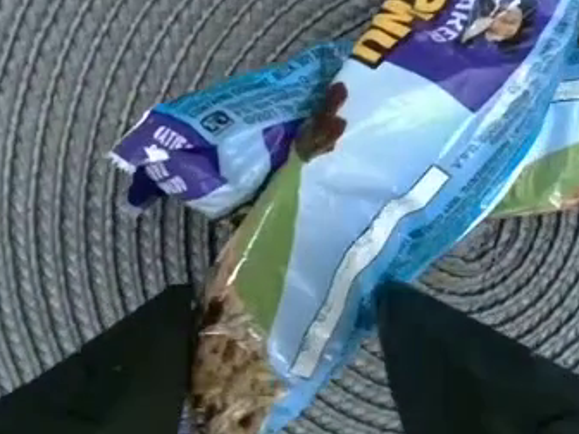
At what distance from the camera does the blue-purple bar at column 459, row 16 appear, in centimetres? 9
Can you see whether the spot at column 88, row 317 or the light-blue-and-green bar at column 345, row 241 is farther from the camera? spot at column 88, row 317
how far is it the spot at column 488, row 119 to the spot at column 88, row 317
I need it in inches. 4
